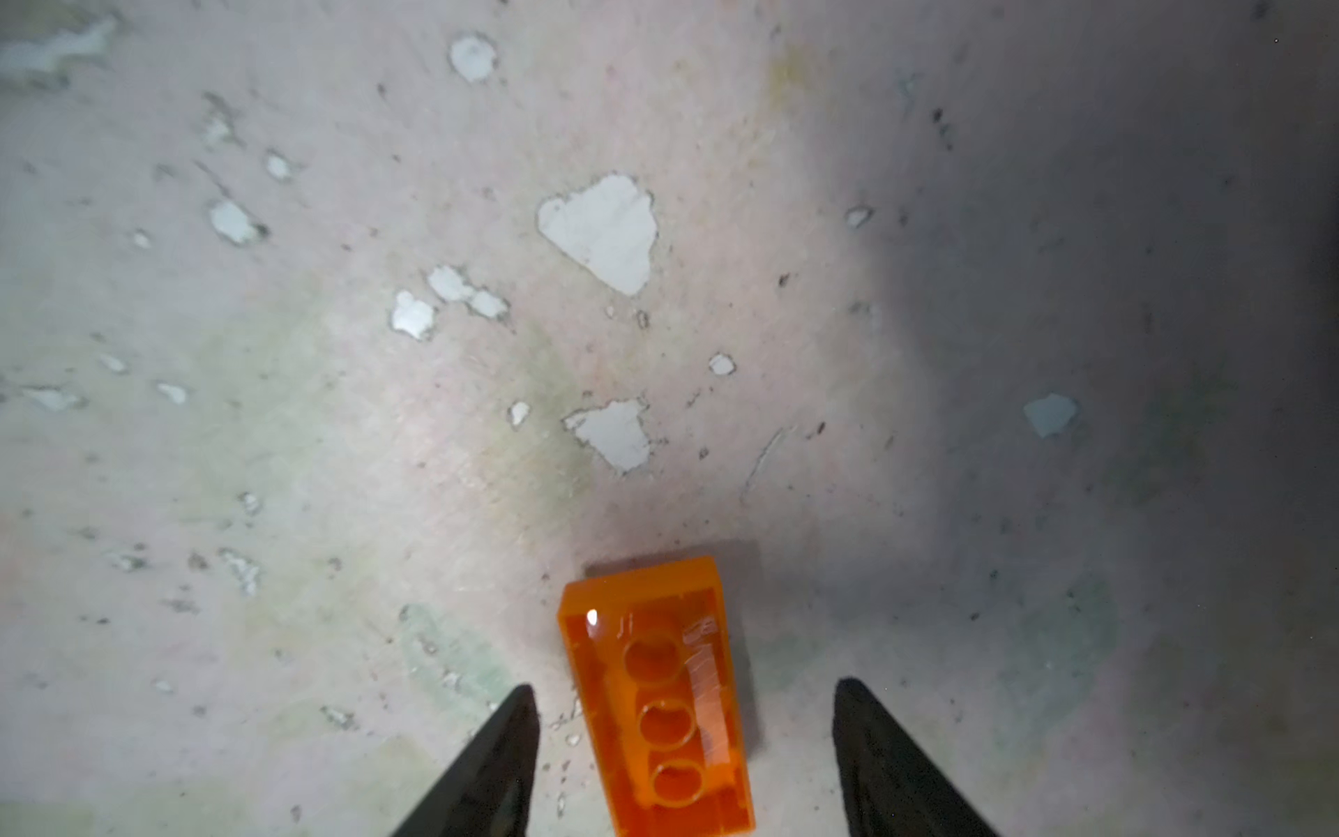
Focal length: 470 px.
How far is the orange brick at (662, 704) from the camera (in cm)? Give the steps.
Actual span: about 3.2 cm
Opposite edges: (585, 717), (736, 693)
Span in pixels = sqrt((736 - 585)^2 + (717 - 693)^2) = 153 px
Distance from the camera = focal length * actual span / span in pixels = 470 * 3.2 / 153 = 9.8 cm
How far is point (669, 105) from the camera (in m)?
0.080
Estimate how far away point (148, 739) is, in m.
0.104
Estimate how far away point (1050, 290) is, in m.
0.095
